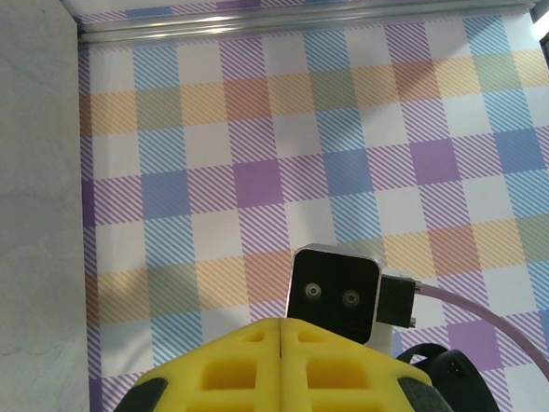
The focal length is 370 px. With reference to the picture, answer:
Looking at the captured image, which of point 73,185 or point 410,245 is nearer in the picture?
point 73,185

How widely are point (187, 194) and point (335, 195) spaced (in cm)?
27.9

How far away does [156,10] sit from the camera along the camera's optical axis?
0.701m

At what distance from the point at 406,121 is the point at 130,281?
0.612 meters

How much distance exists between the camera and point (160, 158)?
0.702 meters

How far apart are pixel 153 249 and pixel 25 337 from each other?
26.8cm

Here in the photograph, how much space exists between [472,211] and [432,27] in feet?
1.323

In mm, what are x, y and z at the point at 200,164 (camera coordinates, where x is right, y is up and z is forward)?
(-141, 80, 703)

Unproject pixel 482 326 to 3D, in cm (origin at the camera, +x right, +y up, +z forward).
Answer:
(38.0, -22.0, 66.2)

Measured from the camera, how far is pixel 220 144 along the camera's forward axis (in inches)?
28.01

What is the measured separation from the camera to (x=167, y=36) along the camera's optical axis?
0.729m

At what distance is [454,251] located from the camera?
2.256ft

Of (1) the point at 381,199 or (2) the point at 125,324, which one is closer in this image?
(2) the point at 125,324

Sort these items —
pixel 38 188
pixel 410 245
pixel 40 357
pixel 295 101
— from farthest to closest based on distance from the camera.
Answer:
pixel 295 101 → pixel 410 245 → pixel 38 188 → pixel 40 357

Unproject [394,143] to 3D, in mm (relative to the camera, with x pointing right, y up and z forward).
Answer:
(240, 125, 723)

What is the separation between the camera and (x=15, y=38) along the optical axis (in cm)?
46.7

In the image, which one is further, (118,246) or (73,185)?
(118,246)

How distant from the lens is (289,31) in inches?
29.86

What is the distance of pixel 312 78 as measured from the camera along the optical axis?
0.742 meters

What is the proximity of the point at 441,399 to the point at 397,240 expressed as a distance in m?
0.665

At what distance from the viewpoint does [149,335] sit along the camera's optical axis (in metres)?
0.643

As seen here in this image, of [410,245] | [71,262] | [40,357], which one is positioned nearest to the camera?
[40,357]

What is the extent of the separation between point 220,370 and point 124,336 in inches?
25.60
